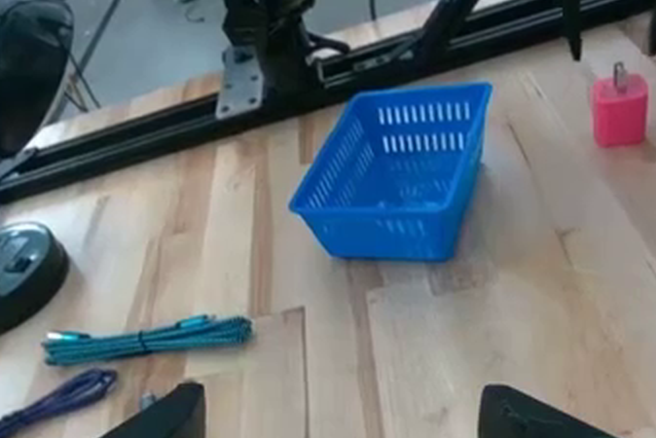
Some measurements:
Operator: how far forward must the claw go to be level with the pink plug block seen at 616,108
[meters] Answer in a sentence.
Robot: Only counting the approach direction, the pink plug block seen at 616,108 is forward of the fingertip plane by 0.361 meters.
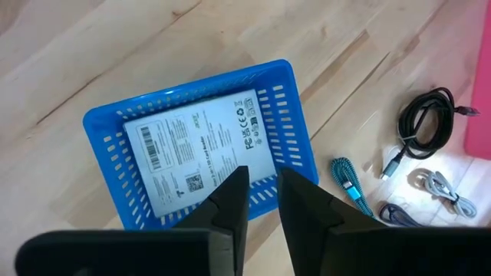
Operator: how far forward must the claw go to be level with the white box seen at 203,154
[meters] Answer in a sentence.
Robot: Only counting the approach direction, the white box seen at 203,154 is forward of the fingertip plane by 0.111 meters.
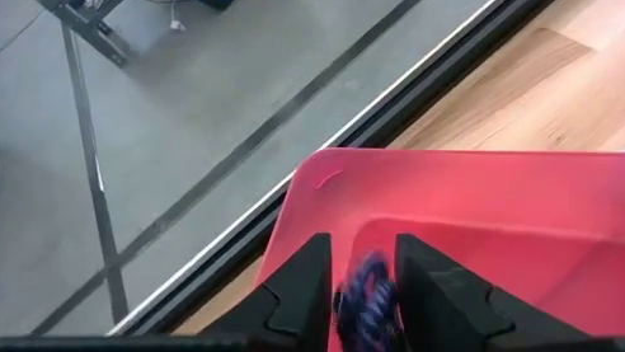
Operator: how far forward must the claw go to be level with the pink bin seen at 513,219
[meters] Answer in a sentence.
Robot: Only counting the approach direction, the pink bin seen at 513,219 is forward of the fingertip plane by 0.101 meters.
